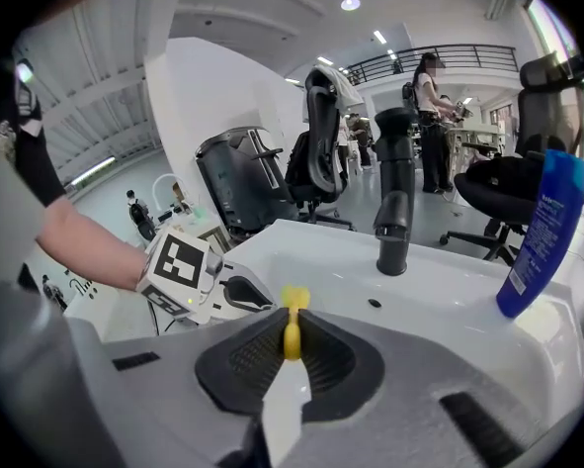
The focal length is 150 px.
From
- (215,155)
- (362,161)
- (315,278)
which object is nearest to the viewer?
(315,278)

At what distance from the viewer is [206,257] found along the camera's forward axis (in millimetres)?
174

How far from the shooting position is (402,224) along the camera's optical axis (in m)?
0.09

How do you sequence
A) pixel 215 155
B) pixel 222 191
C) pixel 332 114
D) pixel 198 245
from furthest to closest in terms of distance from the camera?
pixel 222 191
pixel 215 155
pixel 332 114
pixel 198 245

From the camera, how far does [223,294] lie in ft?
0.63

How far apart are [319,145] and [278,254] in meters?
0.80

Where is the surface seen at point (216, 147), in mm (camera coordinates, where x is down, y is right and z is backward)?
(-740, -647, -1101)

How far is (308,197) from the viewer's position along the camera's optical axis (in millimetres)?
989

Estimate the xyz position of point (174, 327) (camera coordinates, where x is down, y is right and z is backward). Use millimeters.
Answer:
(172, -217, -204)

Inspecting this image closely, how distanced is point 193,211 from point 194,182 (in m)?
0.73

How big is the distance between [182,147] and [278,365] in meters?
1.83

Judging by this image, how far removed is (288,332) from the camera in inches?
3.74

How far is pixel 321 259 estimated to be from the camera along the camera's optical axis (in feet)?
0.90

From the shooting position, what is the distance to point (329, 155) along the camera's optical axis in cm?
93.5

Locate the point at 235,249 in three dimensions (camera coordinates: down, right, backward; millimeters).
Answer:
(44, -159, -404)

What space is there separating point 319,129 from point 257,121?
63.77 inches

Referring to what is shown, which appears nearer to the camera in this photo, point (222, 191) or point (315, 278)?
point (315, 278)

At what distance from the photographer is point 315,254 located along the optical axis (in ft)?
0.96

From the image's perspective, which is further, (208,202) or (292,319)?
(208,202)

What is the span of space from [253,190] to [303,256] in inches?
45.52

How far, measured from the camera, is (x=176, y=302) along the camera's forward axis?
124mm

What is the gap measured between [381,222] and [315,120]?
867mm

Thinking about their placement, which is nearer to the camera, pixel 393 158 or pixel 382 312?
pixel 393 158
